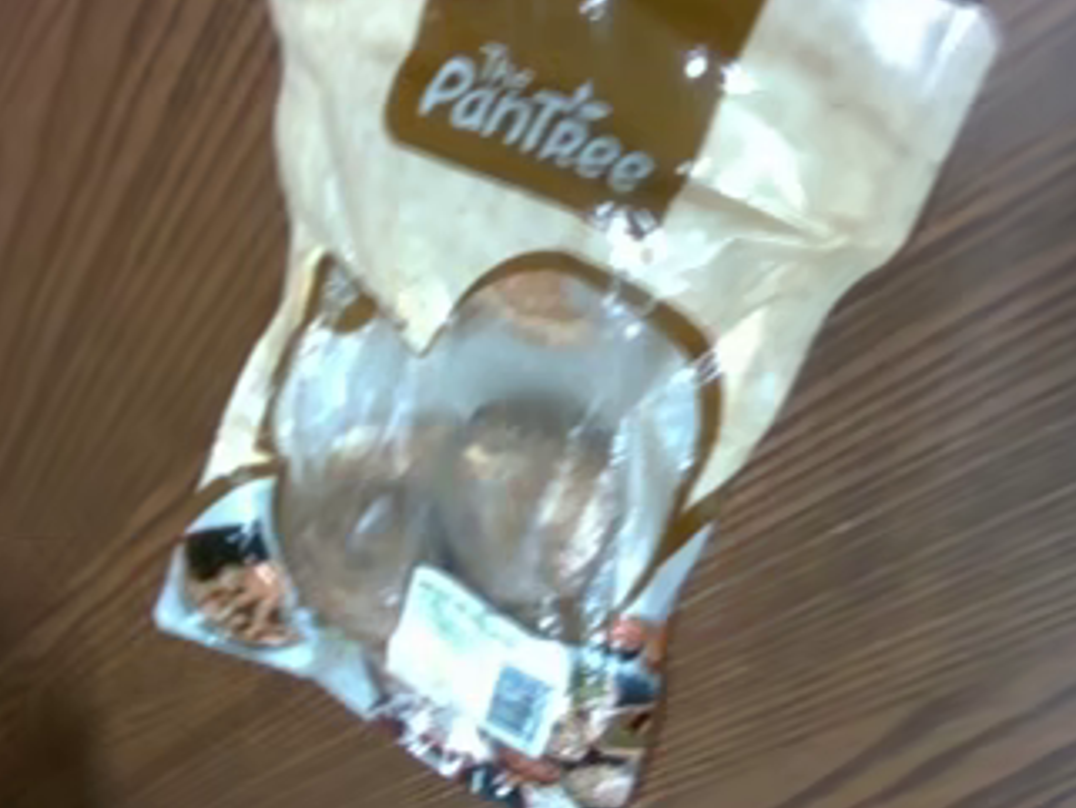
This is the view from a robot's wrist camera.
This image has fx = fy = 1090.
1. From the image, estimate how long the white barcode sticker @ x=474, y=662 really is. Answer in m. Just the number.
0.05
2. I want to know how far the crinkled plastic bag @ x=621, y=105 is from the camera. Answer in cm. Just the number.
22
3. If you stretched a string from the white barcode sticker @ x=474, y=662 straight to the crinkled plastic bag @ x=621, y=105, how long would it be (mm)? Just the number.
142
